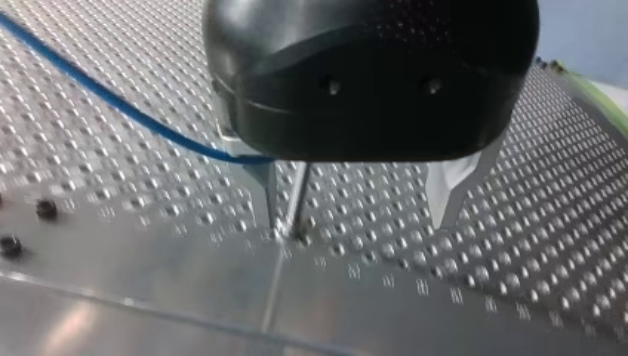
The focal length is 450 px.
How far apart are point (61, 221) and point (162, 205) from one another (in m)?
0.05

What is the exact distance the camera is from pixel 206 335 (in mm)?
200

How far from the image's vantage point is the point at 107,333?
0.624ft

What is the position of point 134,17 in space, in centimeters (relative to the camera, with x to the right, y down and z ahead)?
(-21.5, -20.3, 52.5)

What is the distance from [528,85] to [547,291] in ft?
1.52

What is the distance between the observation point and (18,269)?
20.6cm

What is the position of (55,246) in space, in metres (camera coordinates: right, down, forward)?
(-0.129, 0.027, 0.221)

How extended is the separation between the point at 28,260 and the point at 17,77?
0.21 metres

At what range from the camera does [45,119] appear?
309mm

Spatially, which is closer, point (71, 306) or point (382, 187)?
point (71, 306)

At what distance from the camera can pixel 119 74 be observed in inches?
15.48

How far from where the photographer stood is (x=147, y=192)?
0.27 metres

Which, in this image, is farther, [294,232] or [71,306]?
[294,232]

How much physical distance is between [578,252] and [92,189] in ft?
1.07

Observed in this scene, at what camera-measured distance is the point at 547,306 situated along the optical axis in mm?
269

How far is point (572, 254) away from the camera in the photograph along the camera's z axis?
0.32 m

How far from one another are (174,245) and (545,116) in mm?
494

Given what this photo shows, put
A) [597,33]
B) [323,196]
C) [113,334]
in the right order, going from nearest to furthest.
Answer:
[113,334] < [323,196] < [597,33]

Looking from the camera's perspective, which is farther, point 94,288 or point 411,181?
point 411,181

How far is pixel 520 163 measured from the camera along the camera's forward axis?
425 mm

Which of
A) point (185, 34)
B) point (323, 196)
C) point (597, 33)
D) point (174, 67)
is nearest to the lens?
point (323, 196)

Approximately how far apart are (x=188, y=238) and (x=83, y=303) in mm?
62

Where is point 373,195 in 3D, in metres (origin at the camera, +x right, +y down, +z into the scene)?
(0.040, 0.002, 0.324)
